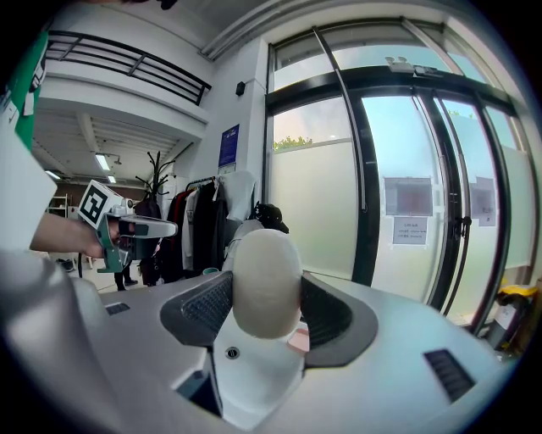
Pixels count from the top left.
Query: From this vantage point, how far off is the point at x=254, y=125, in cm?
Result: 121.8
Query: what depth is the point at x=328, y=126 at
[cm]
Result: 107.8
Query: How do the point at x=246, y=125 and the point at x=378, y=171 compare, which is closer to the camera?
Result: point at x=378, y=171
Query: Where along the depth axis is the point at x=205, y=163, counting from the camera, in cm?
Result: 158.2
Query: Say which is more distant from the camera: the point at x=304, y=138 or the point at x=189, y=242.
Result: point at x=304, y=138
Query: Could you work out the distance between the point at x=304, y=138 and the point at x=205, y=163, in cm?
Result: 130.5
